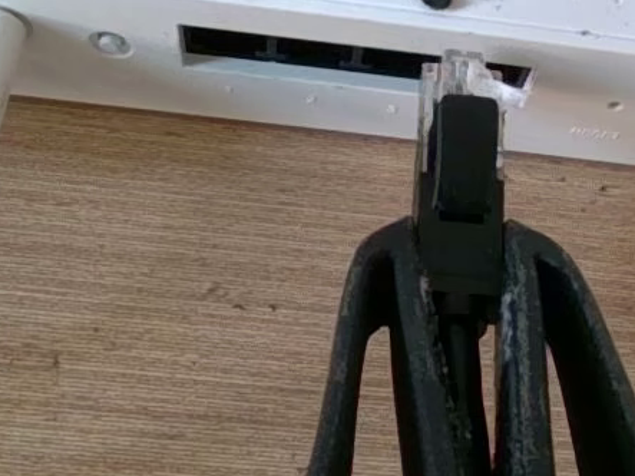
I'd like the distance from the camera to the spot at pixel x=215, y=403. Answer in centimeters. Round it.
I'd estimate 15 centimeters.

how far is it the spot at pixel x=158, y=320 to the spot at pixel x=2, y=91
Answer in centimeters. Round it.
About 4 centimeters.

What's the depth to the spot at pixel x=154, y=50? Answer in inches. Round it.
Estimated at 6 inches.

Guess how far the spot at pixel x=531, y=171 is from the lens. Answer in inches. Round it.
I'd say 7 inches.

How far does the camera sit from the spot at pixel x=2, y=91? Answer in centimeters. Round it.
Its depth is about 14 centimeters.

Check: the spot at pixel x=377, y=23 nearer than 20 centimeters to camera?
Yes

